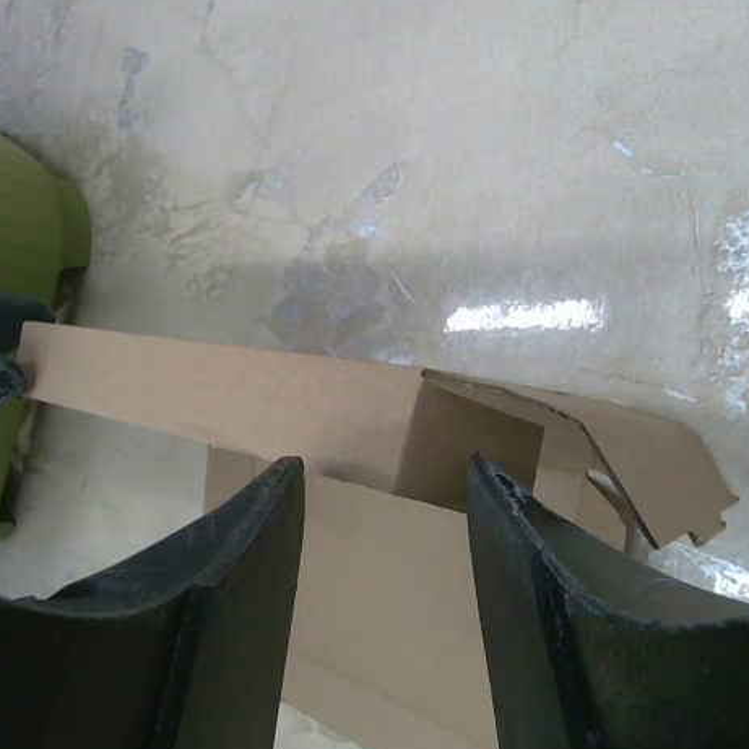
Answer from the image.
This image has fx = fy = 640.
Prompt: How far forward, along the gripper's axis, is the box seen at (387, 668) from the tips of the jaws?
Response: 0.6 in

